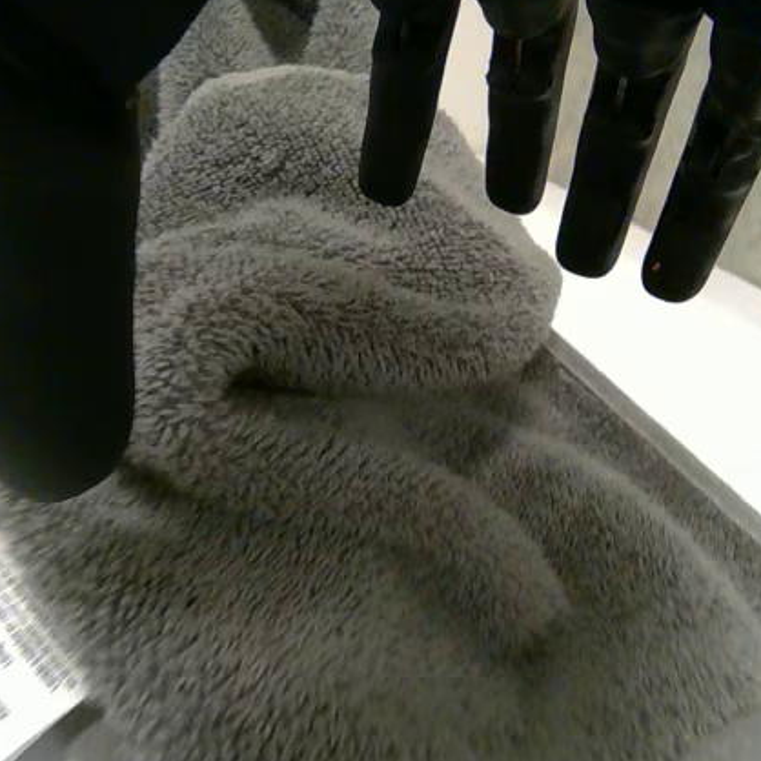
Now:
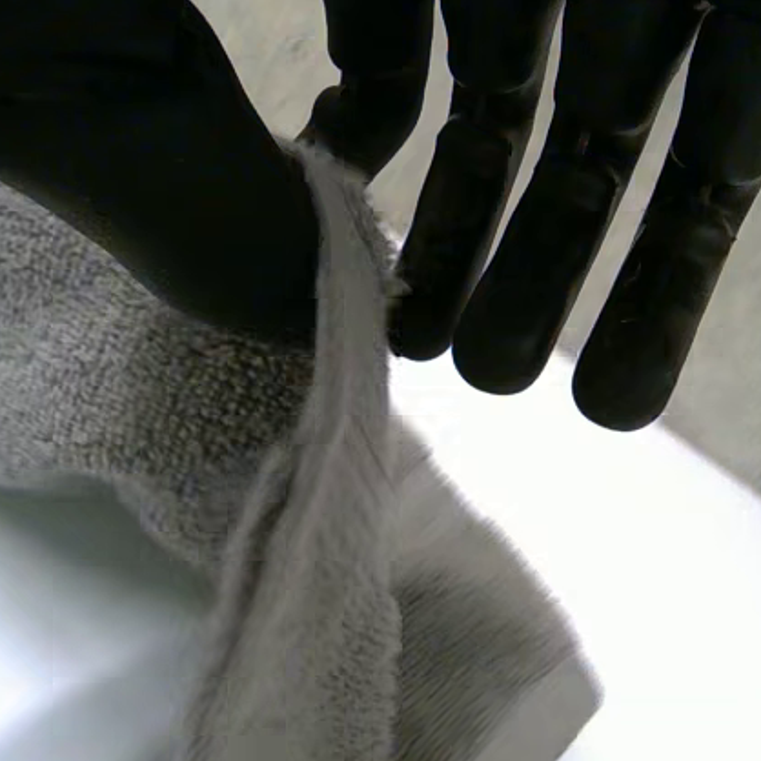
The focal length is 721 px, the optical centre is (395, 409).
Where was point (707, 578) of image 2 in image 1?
out of view
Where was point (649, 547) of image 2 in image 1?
out of view
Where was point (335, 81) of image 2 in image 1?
out of view
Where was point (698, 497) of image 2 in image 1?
out of view
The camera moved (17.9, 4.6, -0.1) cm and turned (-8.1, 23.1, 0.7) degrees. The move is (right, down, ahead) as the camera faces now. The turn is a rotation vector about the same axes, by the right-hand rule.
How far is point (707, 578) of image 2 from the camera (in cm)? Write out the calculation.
Match in image 1: out of view, so can't triangulate
Depth ≈ 45.7 cm
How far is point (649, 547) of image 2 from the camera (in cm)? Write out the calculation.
Match in image 1: out of view, so can't triangulate
Depth ≈ 45.2 cm
